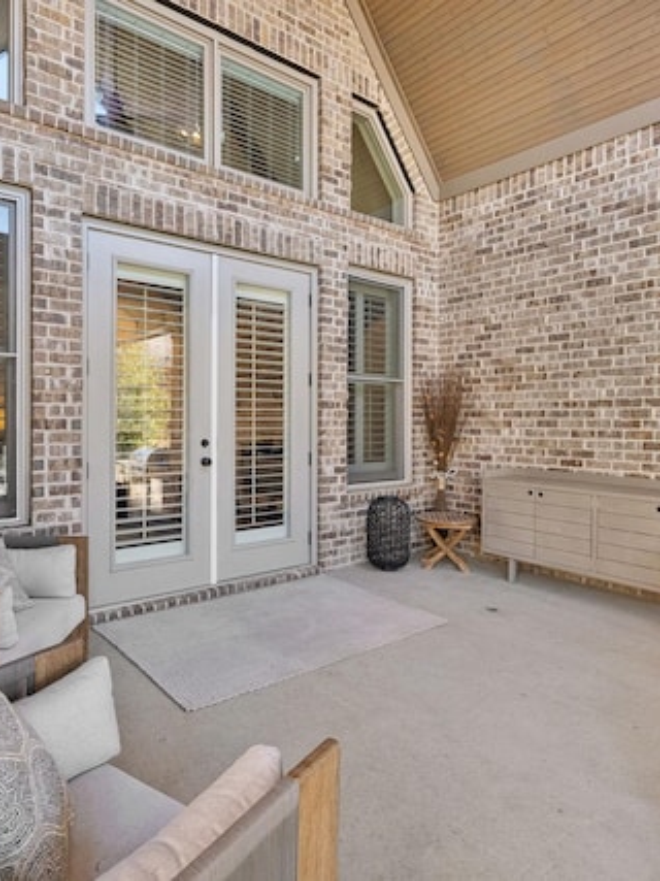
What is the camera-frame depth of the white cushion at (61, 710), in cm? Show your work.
Edges: (19, 713), (109, 661)
Real size across the line of sight: about 26.5 cm
Size in the image = sqrt((109 - 19)^2 + (713 - 661)^2) = 104 px
Focal length: about 590 px
Distance = focal length * real size / size in the image = 590 * 26.5 / 104 = 150.3 cm
